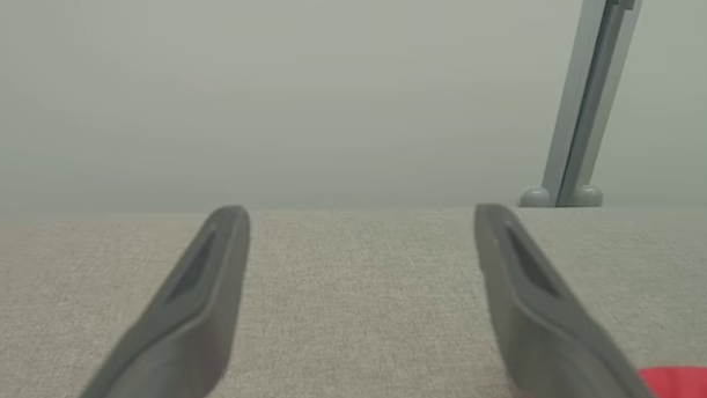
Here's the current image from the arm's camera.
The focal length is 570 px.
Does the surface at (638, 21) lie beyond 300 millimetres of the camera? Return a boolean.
true

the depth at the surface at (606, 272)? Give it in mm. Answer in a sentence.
The surface at (606, 272) lies at roughly 333 millimetres from the camera.

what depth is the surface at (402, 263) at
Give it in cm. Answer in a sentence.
The distance from the camera to the surface at (402, 263) is 34.1 centimetres.

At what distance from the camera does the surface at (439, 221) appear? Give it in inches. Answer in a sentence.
The surface at (439, 221) lies at roughly 15.6 inches from the camera.

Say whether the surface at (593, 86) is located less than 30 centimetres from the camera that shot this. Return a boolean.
false

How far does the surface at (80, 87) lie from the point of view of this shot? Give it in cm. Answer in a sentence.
The surface at (80, 87) appears at a camera distance of 59.9 centimetres.

